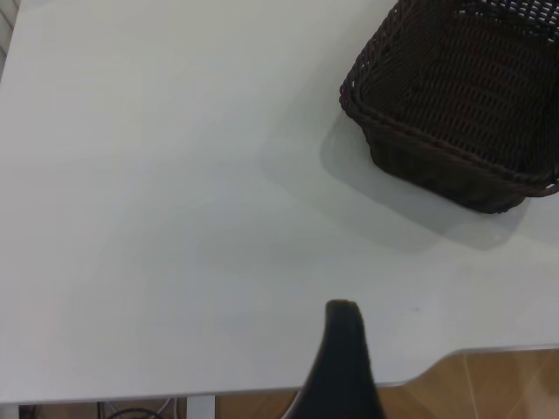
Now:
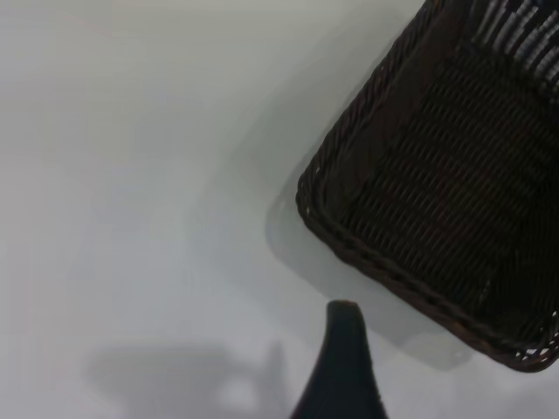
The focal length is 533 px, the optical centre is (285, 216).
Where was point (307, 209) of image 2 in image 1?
[349, 105]
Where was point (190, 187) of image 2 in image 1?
[258, 133]
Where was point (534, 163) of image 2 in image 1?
[542, 84]
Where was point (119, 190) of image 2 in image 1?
[204, 140]
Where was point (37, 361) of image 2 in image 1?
[154, 261]
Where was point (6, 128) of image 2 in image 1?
[118, 106]
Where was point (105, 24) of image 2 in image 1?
[184, 30]
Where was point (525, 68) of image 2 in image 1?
[520, 16]
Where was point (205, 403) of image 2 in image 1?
[286, 284]
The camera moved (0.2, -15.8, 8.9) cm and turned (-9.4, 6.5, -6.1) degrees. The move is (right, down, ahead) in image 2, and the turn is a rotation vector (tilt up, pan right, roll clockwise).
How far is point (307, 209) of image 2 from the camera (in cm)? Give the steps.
Same point in image 1: (349, 105)
Lens distortion: small
Corrected for the turn = (349, 105) rotated by (9.4, -6.5, 6.1) degrees = (306, 16)
Parallax in y = 16 - 209 = -193 px
Pixels from centre = 16 - 216 = -200 px
Depth = (focal length * move down - pixels from centre * move ahead) / parallax = (533 * (-15.8) - (-200) * 8.9) / (-193) = (-8421.4 - (-1780)) / (-193) = -6641.4 / (-193) = 34.4 cm
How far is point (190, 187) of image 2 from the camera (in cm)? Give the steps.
Same point in image 1: (258, 133)
Lens distortion: small
Corrected for the turn = (258, 133) rotated by (9.4, -6.5, 6.1) degrees = (209, 33)
Parallax in y = 33 - 187 = -154 px
Pixels from centre = 33 - 216 = -183 px
Depth = (focal length * move down - pixels from centre * move ahead) / parallax = (533 * (-15.8) - (-183) * 8.9) / (-154) = (-8421.4 - (-1628.7)) / (-154) = -6792.7 / (-154) = 44.1 cm
